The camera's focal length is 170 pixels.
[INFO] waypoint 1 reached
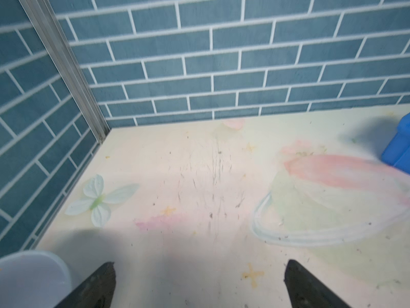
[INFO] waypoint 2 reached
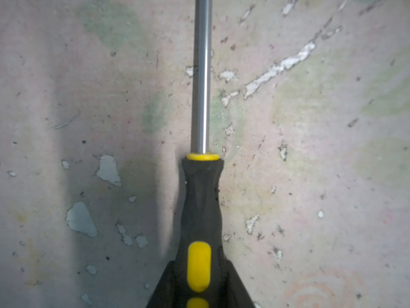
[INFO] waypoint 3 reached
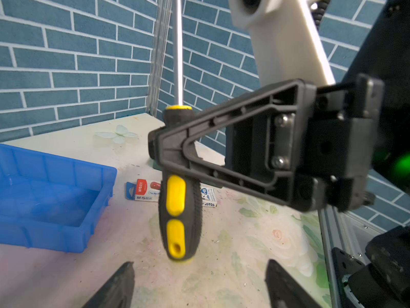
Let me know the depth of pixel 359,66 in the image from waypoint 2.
The depth of pixel 359,66 in the image from waypoint 2 is 7.3 centimeters.
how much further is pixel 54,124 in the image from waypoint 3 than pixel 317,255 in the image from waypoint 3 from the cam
Seen from the camera, pixel 54,124 in the image from waypoint 3 lies further off than pixel 317,255 in the image from waypoint 3 by about 9.2 centimeters.
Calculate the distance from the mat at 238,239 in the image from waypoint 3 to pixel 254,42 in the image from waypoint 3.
As the crow flies, the mat at 238,239 in the image from waypoint 3 to pixel 254,42 in the image from waypoint 3 is 32.5 centimeters.
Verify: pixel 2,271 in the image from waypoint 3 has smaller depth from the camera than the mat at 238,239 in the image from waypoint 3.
Yep
